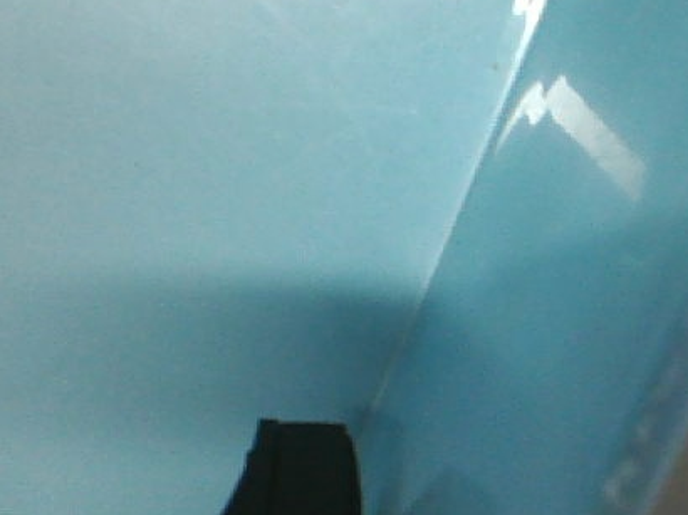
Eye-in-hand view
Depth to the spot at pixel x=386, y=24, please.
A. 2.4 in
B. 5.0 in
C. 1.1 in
B. 5.0 in
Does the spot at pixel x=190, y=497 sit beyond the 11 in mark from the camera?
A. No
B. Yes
A. No
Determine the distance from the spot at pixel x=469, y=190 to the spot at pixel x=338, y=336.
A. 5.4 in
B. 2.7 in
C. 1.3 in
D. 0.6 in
C. 1.3 in
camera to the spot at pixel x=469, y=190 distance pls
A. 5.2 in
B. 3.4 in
A. 5.2 in
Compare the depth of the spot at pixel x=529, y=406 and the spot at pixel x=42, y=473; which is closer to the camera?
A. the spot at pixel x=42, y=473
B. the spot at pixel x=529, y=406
B. the spot at pixel x=529, y=406
